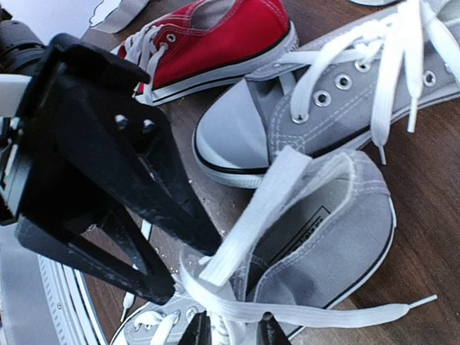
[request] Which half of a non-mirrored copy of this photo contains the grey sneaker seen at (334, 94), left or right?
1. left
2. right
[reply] 2
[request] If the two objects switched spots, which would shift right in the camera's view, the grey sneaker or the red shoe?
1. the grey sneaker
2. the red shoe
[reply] 2
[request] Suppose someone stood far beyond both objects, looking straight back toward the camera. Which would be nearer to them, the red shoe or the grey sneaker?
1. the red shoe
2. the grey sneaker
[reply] 1
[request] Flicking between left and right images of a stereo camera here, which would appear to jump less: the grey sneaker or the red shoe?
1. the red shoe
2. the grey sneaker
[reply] 1
